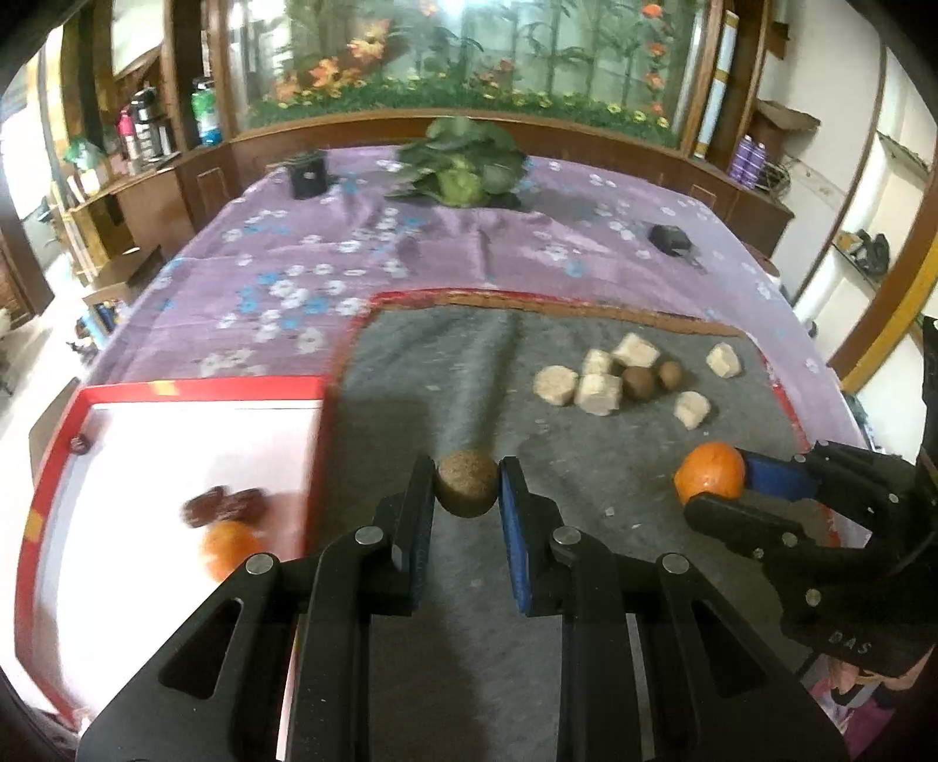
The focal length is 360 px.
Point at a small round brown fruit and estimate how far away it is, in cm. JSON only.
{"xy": [467, 475], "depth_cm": 10.7}
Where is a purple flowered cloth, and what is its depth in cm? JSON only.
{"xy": [268, 286], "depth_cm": 29.6}
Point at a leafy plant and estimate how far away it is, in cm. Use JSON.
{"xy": [467, 162], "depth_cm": 35.5}
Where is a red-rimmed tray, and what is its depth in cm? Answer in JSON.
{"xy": [223, 438], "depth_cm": 18.8}
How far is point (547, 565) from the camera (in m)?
0.072
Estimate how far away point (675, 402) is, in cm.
23.5
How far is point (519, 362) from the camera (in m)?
0.247
